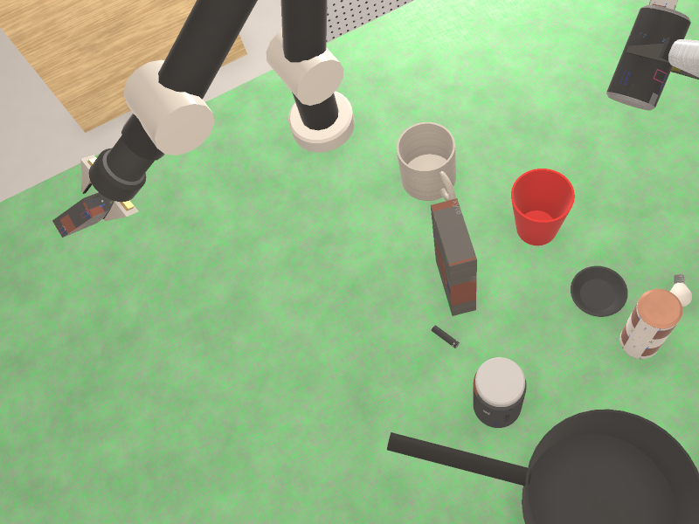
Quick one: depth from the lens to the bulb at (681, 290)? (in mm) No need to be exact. 1039mm from the camera.
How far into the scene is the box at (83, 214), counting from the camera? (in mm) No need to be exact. Maybe 1062mm.
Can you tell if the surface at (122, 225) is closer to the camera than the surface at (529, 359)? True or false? false
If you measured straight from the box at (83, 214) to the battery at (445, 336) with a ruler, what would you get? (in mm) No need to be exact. Looks like 545mm.
